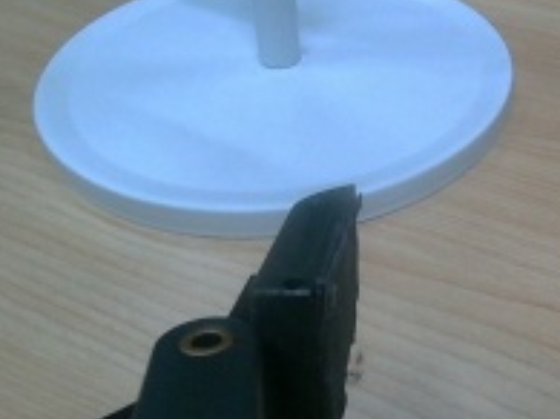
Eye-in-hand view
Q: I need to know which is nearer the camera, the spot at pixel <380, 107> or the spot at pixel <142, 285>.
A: That would be the spot at pixel <142, 285>.
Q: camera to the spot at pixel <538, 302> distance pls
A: Approximately 18.4 cm.
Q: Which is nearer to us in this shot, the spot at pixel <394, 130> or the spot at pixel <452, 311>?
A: The spot at pixel <452, 311> is the nearer one.
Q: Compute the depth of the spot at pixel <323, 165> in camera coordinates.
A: It's roughly 23.2 cm from the lens.
